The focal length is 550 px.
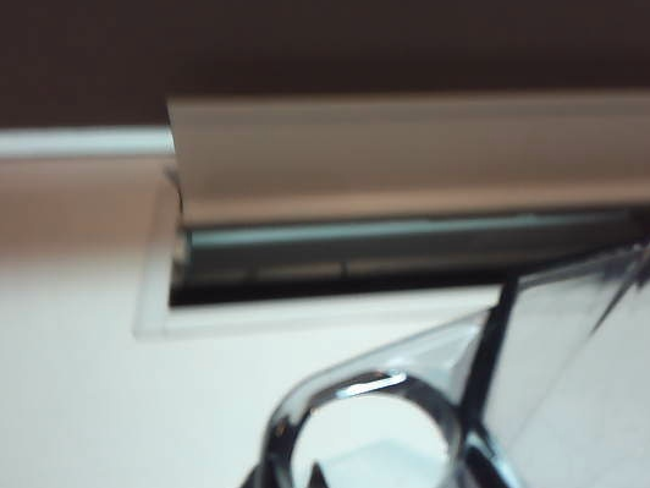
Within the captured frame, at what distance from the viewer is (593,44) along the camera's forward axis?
34.3 cm

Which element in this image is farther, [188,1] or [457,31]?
[457,31]

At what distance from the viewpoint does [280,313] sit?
10.33 inches

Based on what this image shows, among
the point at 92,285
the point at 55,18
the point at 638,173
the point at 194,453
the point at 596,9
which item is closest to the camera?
the point at 194,453

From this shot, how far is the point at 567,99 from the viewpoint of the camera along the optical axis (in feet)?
1.06

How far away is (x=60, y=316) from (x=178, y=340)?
57 millimetres

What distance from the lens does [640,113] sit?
335 mm

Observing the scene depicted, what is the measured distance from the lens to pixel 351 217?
326 millimetres

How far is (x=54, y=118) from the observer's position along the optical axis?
33.7cm

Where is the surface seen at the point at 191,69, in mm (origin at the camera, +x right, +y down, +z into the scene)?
(-76, -100, 325)

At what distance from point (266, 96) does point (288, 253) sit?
105mm

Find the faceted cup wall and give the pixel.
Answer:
[601, 383]

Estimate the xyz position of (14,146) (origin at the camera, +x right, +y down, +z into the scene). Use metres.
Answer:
(-0.193, -0.061, 0.355)

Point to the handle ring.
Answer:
(362, 456)

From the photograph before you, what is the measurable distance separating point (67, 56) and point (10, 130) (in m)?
0.07

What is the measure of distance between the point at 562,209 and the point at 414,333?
0.15 meters

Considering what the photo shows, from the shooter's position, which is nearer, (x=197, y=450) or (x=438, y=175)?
(x=197, y=450)

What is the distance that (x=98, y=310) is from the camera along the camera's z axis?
261mm

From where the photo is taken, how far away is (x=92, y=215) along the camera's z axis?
31.5 centimetres
